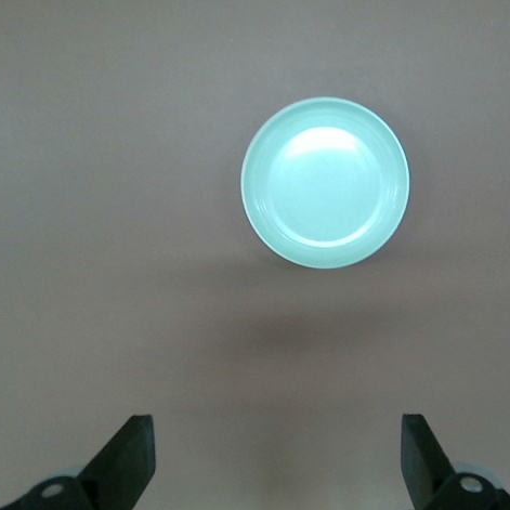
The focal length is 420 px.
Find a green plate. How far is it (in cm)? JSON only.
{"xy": [325, 182], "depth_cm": 51.3}
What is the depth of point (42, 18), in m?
0.476
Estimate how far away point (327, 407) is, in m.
0.586
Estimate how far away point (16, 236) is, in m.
0.532
